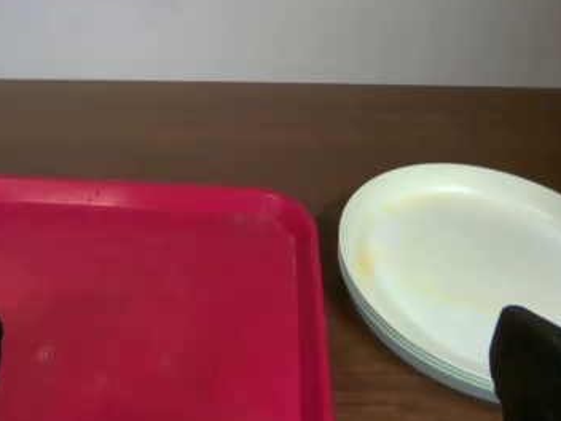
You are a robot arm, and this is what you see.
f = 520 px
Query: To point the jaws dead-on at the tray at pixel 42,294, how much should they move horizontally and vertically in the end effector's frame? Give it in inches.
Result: left: 5.0; down: 6.0
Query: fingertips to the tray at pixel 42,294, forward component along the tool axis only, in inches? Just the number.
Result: 7.2
